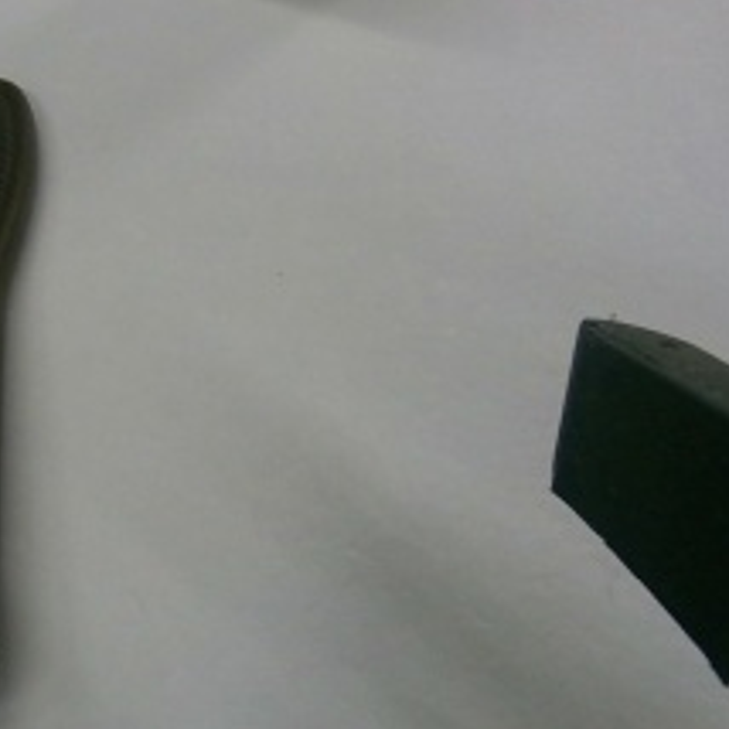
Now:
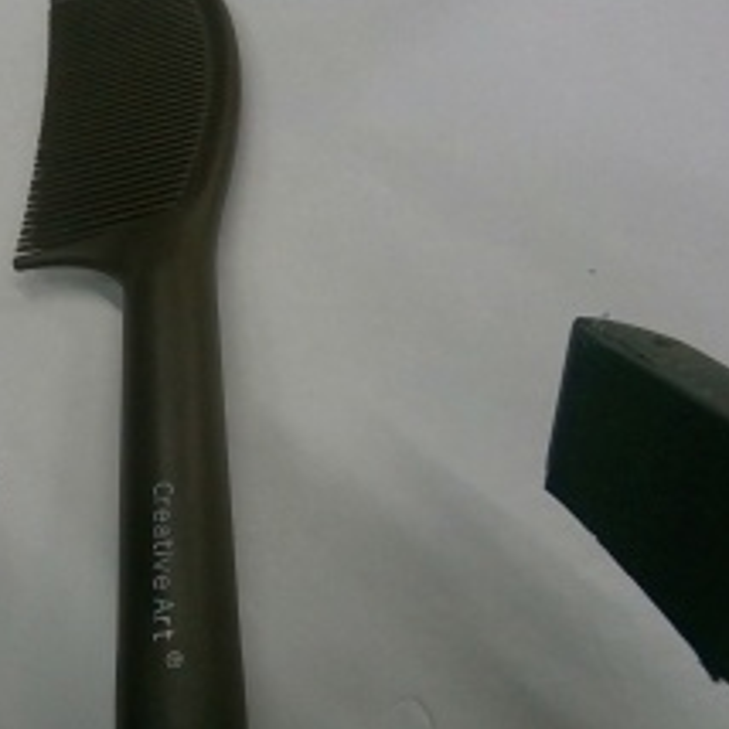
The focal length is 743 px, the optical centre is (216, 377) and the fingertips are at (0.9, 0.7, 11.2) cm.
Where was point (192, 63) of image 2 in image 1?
out of view
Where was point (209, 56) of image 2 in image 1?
[11, 142]
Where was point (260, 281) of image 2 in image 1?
[44, 311]
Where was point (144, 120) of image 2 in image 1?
out of view
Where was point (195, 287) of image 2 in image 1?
out of view
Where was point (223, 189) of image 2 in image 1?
[15, 244]
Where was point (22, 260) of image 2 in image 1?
out of view
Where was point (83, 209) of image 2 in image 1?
out of view
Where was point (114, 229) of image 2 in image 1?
out of view
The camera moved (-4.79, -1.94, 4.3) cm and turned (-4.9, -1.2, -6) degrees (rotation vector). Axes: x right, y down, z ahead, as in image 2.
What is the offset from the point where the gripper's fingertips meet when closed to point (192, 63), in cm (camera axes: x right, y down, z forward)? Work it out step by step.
Same point in image 1: out of view, so can't triangulate
Depth ≈ 18.0 cm
Right of the camera = (x − centre x) × depth / focal length = (192 − 216) × 18.0 / 743 = -0.6 cm
Down from the camera = (y − centre y) × depth / focal length = (63 − 377) × 18.0 / 743 = -7.6 cm
Offset = (right, down, depth) − fingertips = (-0.6, -7.6, 18.0) − (0.9, 0.7, 11.2) = (-1.5, -8.3, 6.8) cm
Is that point where the fingertips would close? no
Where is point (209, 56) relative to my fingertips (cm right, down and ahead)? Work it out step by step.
Same point in image 1: (11, 142)
Lens distortion: small
With the camera's turn undone = (11, 142) rotated by (4.9, 1.2, 6) degrees = (51, 51)
Disparity in x = 51 − 209 = -158 px
Pixels from centre = 51 − 216 = -165 px
Depth = (focal length × move right − pixels from centre × move ahead) / disparity = (743 × (-4.79) − (-165) × 4.3) / (-158) = (-3558.97 − (-709.5)) / (-158) = -2849.47 / (-158) = 18.0 cm
Right of the camera = (x − centre x) × depth / focal length = (209 − 216) × 18.0 / 743 = -0.2 cm
Down from the camera = (y − centre y) × depth / focal length = (56 − 377) × 18.0 / 743 = -7.8 cm
Offset = (right, down, depth) − fingertips = (-0.2, -7.8, 18.0) − (0.9, 0.7, 11.2) = (-1.1, -8.5, 6.8) cm
Is that point where the fingertips would close? no
